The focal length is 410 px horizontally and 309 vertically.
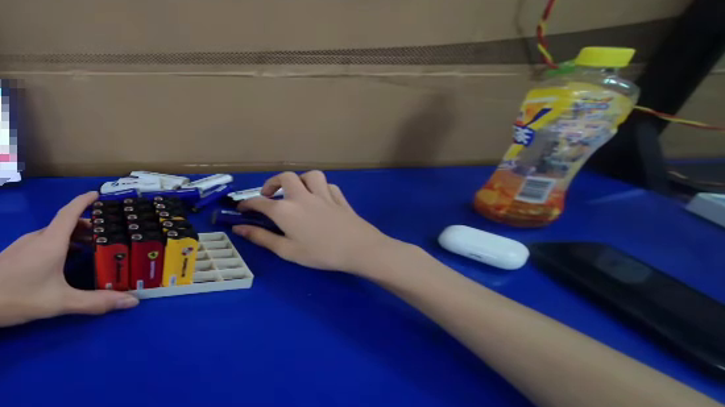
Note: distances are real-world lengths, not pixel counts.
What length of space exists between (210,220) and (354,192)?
7.77 inches

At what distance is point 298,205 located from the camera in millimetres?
364

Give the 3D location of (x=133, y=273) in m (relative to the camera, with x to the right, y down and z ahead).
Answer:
(-0.150, 0.073, 0.270)

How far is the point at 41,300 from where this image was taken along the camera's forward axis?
0.717 ft

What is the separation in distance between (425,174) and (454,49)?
206 mm

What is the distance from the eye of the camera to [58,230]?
245 mm

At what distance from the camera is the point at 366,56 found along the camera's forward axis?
0.49 meters

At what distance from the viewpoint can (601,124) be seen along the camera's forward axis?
473 millimetres

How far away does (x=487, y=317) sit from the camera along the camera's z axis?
327 mm

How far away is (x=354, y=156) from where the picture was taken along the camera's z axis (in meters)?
0.59

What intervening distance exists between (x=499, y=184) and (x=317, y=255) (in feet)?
0.82

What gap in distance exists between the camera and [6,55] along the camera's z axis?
1.001 ft

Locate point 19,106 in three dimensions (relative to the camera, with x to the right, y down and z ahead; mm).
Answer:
(-351, -136, 339)

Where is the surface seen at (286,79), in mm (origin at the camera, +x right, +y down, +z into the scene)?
(-71, -184, 470)

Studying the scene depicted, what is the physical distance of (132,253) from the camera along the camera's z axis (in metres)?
0.26

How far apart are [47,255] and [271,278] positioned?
0.564 ft
